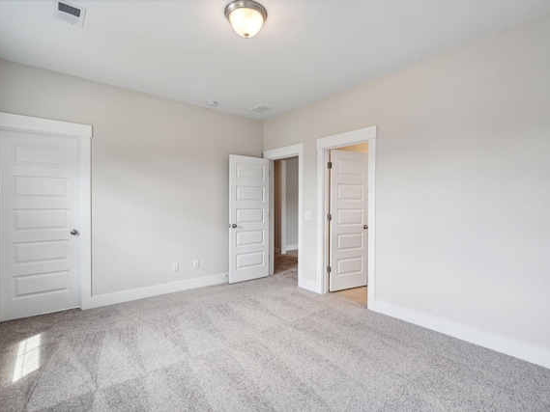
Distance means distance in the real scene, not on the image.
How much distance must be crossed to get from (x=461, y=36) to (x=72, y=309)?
503 cm

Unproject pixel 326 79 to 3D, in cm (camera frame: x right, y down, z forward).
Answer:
(62, -153, 332)

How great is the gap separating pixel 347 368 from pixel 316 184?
2461mm

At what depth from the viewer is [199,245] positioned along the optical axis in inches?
169

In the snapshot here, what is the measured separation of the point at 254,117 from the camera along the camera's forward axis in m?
4.79

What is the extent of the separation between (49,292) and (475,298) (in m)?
4.55

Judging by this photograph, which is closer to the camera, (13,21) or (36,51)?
(13,21)

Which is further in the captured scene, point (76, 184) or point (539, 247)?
point (76, 184)

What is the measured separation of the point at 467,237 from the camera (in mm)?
2607

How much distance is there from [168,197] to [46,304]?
186 centimetres

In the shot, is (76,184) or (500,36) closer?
(500,36)

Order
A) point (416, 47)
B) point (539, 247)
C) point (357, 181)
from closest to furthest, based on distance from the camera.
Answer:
point (539, 247)
point (416, 47)
point (357, 181)

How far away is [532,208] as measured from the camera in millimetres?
2255

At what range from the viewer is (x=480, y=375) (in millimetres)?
2093

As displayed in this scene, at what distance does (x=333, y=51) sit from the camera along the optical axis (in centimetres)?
271

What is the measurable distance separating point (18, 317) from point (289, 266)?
4075 millimetres

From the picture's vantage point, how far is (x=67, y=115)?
3.24 meters

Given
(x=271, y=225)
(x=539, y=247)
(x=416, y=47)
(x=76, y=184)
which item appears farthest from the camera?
(x=271, y=225)

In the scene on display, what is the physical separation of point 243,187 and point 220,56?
7.04ft

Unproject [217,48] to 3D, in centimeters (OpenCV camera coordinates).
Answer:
(-55, -152, 266)

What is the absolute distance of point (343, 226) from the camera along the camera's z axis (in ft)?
13.4

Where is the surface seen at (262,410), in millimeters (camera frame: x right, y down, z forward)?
(-80, 1296, 1744)

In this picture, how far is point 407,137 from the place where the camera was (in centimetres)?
303
